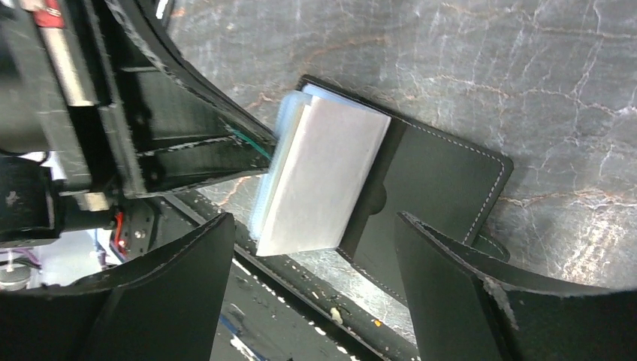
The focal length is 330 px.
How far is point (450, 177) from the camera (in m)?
0.18
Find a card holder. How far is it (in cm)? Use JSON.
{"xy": [436, 178], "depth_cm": 18.6}
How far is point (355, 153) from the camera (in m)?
0.20
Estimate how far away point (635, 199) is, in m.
0.14
